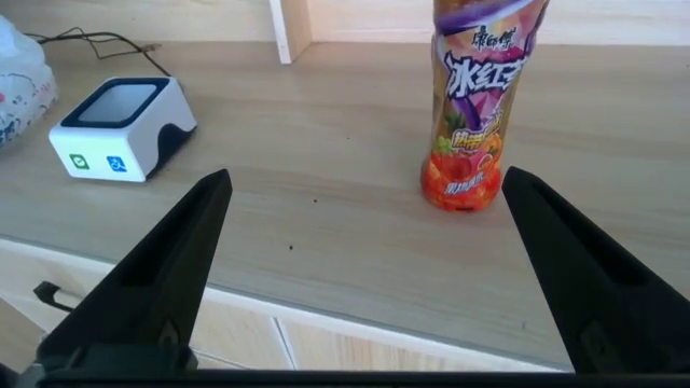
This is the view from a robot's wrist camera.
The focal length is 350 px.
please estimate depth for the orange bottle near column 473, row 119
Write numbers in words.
twenty-two centimetres
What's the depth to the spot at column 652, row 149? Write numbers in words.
thirty-one centimetres
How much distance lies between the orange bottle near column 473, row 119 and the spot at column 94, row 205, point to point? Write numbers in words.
thirty-five centimetres
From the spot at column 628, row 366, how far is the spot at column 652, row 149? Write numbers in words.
thirty-three centimetres
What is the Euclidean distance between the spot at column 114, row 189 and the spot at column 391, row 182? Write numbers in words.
twenty-eight centimetres
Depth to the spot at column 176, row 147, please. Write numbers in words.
thirty-eight centimetres
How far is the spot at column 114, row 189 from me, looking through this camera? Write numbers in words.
thirty-five centimetres
